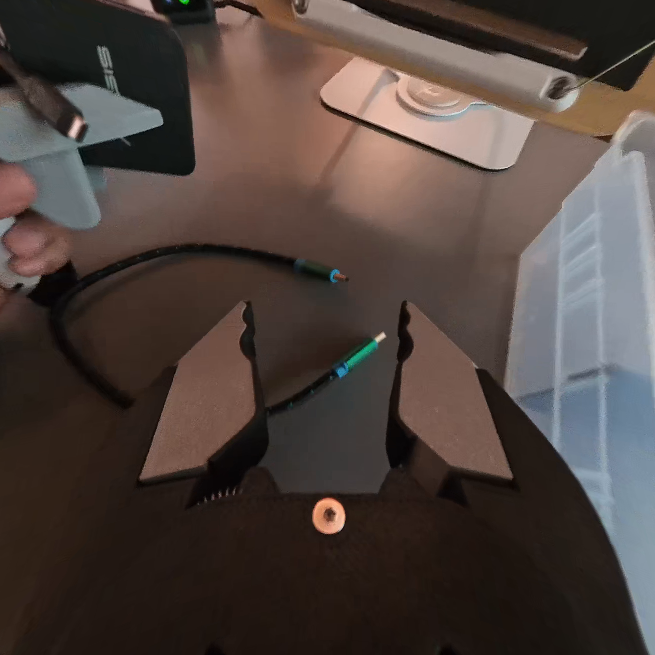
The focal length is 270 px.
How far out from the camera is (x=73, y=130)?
0.318ft

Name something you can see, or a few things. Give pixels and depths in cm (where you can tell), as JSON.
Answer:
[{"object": "braided black cable", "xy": [178, 250]}, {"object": "green-and-blue connector", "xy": [358, 356], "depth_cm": 18.2}, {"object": "black slab", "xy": [134, 88], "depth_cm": 12.1}, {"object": "clear plastic bin", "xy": [584, 283]}]

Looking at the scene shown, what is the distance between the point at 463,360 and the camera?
3.68 inches

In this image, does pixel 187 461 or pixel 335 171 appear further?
pixel 335 171

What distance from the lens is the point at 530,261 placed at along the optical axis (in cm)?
21.4

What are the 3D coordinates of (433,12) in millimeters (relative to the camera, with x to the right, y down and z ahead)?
(70, -208, 181)

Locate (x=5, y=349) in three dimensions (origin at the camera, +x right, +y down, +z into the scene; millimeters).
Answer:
(-215, 14, 184)

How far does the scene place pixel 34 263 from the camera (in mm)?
161

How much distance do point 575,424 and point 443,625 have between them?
0.123 metres

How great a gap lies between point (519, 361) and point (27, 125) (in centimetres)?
27.4

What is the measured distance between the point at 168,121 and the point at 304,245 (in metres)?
0.118

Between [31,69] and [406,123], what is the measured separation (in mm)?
300

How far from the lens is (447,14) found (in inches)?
7.06

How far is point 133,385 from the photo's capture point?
179 millimetres

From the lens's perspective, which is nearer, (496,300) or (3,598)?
(3,598)

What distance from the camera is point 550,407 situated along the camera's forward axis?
5.48 inches

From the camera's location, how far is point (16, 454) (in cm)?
16.0

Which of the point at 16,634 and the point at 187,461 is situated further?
the point at 16,634
